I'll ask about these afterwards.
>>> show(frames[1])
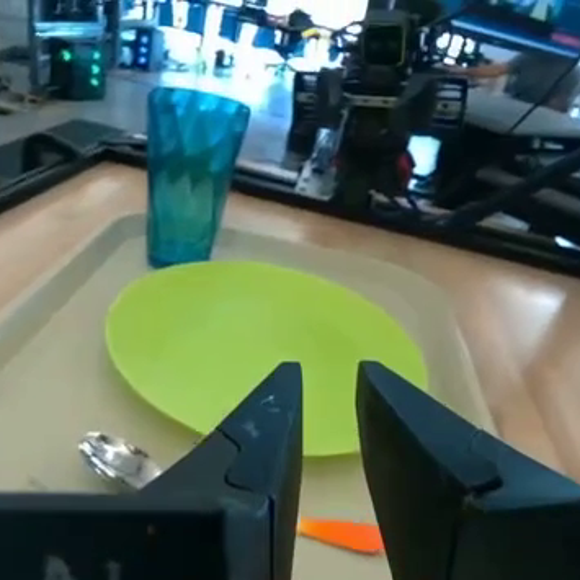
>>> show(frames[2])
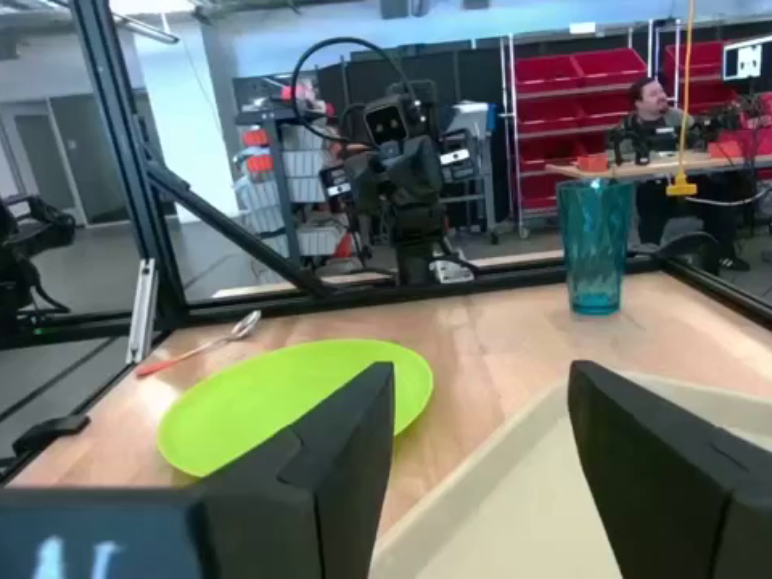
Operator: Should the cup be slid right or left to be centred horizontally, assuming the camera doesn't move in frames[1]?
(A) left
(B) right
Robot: (B) right
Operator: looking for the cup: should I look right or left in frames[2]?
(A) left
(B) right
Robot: (B) right
